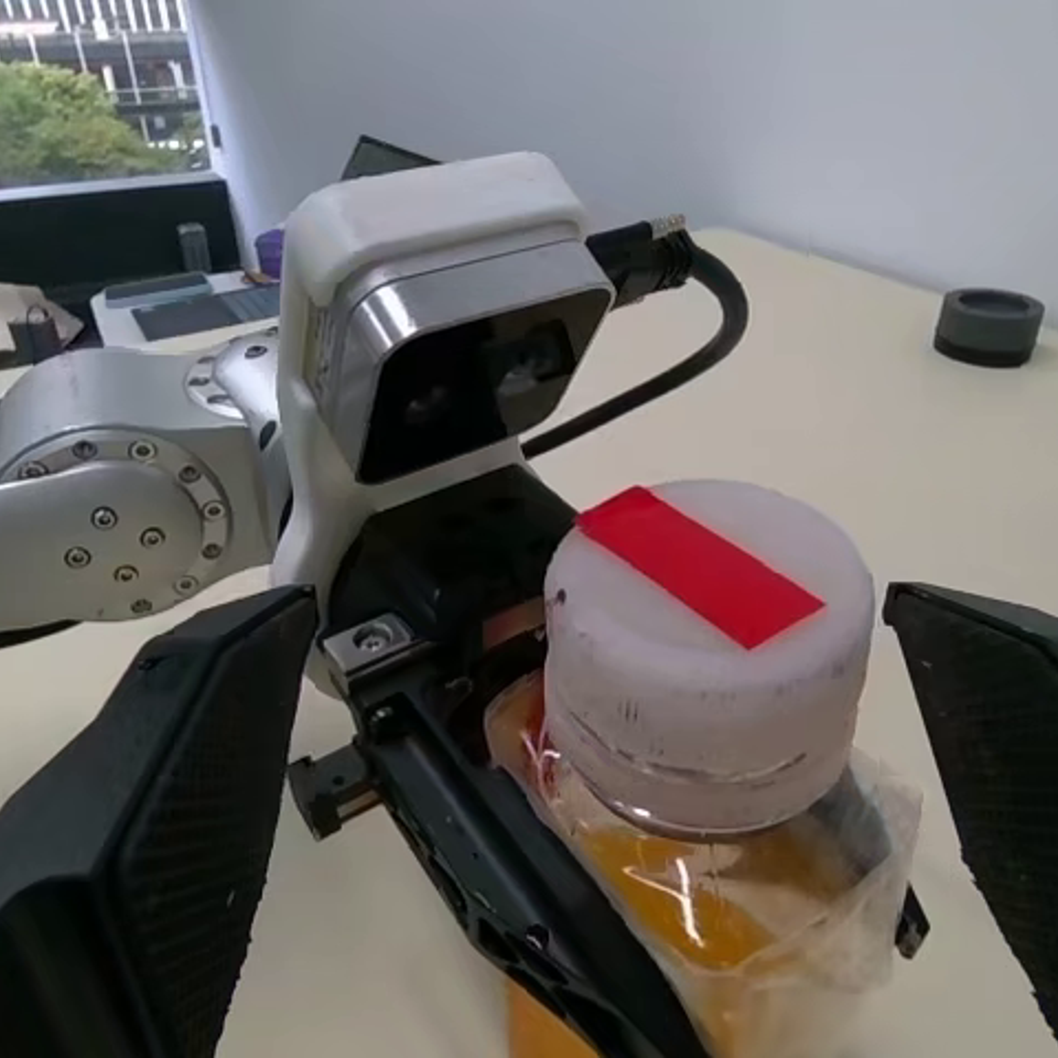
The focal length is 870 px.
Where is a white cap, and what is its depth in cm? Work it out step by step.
Pixel: (706, 737)
Edge pixels: (550, 653), (867, 660)
Size in the image = sqrt((867 - 550)**2 + (660 - 653)**2) = 317 px
Physical size ~ 4.0 cm
Depth = focal length * physical size / size in the image = 870 * 4.0 / 317 = 11.0 cm
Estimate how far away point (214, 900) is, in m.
0.071
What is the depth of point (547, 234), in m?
0.140
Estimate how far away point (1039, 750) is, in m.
0.075
